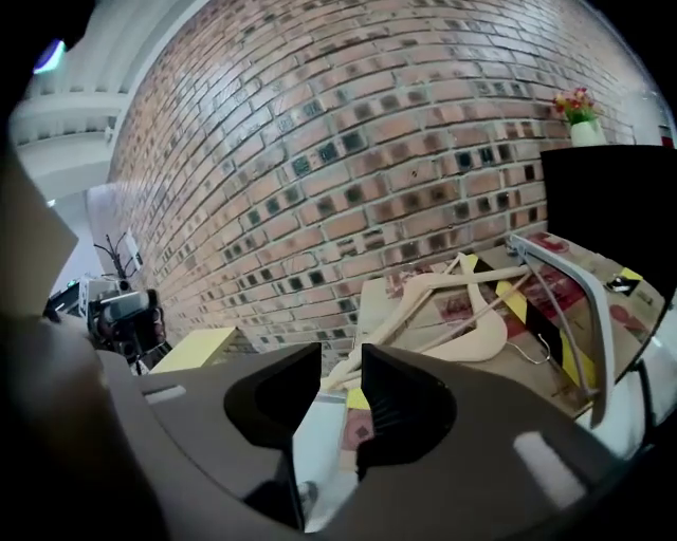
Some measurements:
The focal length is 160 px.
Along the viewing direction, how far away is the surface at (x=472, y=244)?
35.5 cm
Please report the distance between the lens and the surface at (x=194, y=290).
66.5 cm
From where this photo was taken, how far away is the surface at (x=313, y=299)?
52.4 cm
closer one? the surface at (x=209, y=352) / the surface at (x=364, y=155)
the surface at (x=364, y=155)
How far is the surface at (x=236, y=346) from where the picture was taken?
80.6 cm
